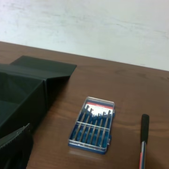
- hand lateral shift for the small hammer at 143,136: Right: 3.2 inches
